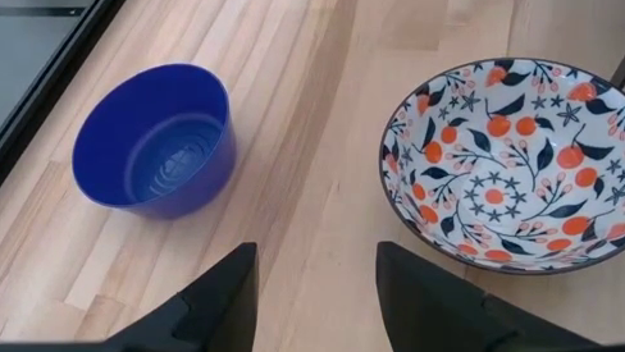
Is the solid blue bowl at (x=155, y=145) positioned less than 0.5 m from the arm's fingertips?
yes
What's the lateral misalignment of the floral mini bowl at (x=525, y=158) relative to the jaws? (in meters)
right: 0.13 m
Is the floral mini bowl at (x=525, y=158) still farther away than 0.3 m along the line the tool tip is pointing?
no
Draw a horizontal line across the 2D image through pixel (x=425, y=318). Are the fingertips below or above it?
above
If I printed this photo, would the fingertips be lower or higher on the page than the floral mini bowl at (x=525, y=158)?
lower
